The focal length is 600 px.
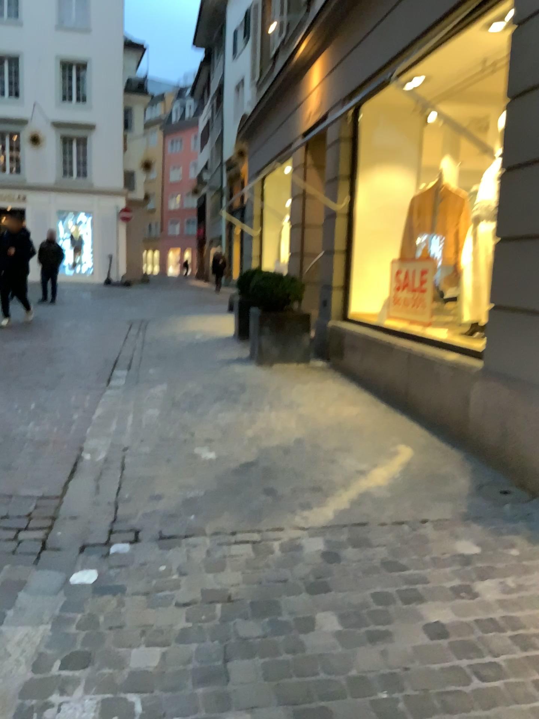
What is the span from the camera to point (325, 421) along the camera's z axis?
4512 millimetres

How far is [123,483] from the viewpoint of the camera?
3.27 metres

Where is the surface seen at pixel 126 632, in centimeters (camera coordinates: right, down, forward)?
(-47, 92, 197)

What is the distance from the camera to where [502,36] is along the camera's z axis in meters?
3.96

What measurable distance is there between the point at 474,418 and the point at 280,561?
1811mm

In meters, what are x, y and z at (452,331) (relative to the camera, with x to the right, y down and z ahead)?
(1.36, -0.15, 4.44)

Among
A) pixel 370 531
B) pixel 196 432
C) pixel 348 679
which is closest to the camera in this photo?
pixel 348 679

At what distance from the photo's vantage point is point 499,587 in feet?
7.46

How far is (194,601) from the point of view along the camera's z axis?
2158mm

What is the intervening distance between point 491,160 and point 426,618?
2.68 meters

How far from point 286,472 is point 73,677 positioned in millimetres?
1871

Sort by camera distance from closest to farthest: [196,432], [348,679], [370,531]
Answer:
[348,679]
[370,531]
[196,432]

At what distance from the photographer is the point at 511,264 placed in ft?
11.3

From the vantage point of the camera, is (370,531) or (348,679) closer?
(348,679)

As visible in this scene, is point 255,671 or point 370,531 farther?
point 370,531

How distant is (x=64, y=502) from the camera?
2990 millimetres

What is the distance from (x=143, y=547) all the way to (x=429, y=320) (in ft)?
10.1

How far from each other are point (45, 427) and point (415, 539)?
8.78ft

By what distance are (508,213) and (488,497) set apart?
160 cm

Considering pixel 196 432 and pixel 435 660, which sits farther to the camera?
pixel 196 432

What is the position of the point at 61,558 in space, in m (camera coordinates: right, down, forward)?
(-0.84, 0.84, 2.43)

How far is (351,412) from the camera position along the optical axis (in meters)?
4.76

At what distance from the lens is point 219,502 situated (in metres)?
3.04
